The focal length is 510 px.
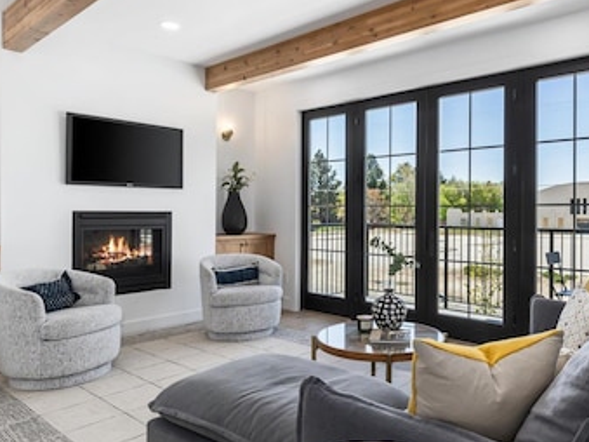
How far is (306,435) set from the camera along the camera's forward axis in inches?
57.2

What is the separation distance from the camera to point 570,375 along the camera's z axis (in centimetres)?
111

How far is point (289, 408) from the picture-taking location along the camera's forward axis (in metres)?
1.80

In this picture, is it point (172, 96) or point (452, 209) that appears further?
point (172, 96)

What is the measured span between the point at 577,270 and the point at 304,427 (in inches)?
120

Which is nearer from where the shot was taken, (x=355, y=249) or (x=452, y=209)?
(x=452, y=209)

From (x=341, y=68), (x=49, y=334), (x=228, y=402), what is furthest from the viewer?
(x=341, y=68)

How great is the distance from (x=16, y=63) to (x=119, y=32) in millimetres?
825

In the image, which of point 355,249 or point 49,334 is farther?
point 355,249

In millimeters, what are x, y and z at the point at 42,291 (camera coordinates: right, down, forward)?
(-1759, 501, 3903)

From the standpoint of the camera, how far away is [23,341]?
3.46 meters

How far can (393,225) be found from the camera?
4.99 meters

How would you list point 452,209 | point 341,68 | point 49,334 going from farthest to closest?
point 341,68 > point 452,209 > point 49,334

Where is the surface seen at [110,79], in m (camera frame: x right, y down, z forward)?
(-1.66, -1.31, 4.96)

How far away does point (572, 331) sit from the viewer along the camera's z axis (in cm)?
207

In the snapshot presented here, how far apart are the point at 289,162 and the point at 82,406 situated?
11.6 feet

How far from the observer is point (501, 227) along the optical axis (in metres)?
4.07

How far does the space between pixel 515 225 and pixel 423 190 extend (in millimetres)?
991

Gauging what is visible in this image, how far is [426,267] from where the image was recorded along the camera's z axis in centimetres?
464

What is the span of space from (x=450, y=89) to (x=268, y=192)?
105 inches

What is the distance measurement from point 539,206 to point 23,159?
4.20 m

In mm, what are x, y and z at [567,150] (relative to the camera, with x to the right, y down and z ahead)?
(2108, -543, 3646)

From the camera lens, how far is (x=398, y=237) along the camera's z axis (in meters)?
4.95
